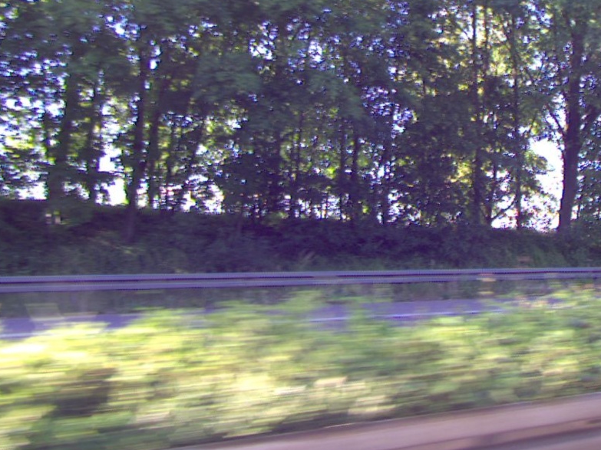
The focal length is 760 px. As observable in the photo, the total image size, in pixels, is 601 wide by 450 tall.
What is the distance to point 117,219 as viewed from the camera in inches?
846

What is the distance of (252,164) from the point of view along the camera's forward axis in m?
20.7

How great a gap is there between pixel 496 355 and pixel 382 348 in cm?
51

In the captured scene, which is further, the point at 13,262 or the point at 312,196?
the point at 312,196

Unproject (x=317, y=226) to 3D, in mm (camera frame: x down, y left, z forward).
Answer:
(42, -515, 22626)

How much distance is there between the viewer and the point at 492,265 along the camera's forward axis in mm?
21359

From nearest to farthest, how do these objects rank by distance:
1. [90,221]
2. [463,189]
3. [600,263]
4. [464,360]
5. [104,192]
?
[464,360]
[104,192]
[90,221]
[600,263]
[463,189]

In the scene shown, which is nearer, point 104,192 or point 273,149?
point 104,192

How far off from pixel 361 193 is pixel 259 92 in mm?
4467

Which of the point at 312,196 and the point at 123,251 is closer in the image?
the point at 123,251

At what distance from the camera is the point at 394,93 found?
23219 mm

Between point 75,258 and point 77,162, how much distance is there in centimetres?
232

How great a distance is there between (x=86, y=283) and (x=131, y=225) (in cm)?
504

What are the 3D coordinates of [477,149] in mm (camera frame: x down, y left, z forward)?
(-2320, -5667, 23853)

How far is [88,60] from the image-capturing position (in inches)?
638

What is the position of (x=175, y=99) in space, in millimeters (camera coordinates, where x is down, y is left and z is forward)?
(-2899, 2974, 18214)

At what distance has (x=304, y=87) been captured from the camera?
1871 cm

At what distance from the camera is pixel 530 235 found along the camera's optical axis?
28.2m

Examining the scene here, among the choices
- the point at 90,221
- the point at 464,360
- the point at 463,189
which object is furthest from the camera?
the point at 463,189

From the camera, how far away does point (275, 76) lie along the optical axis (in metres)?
21.1

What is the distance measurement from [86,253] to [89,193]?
384 centimetres

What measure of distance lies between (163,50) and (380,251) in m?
9.86

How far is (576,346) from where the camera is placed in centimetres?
367
